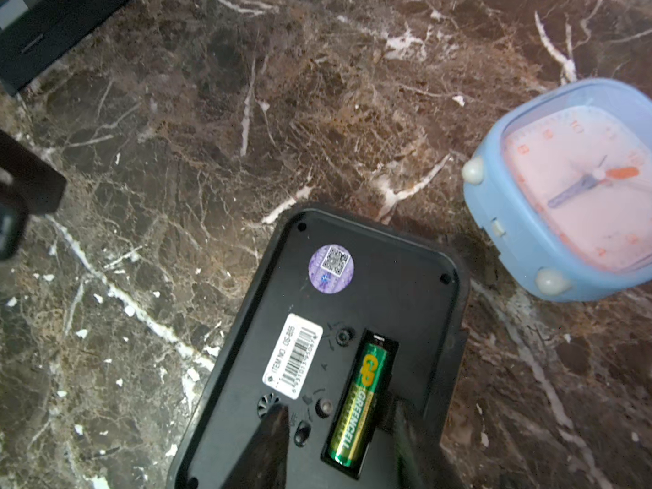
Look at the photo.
* **the green battery at (359, 401) vs the spot at (504, 110) closest:** green battery at (359, 401)
* **distance from the blue clock at (593, 186) to the green battery at (359, 401) (centimetres):** 14.2
* **the blue clock at (593, 186) z distance from camera (centimetres):** 13.8
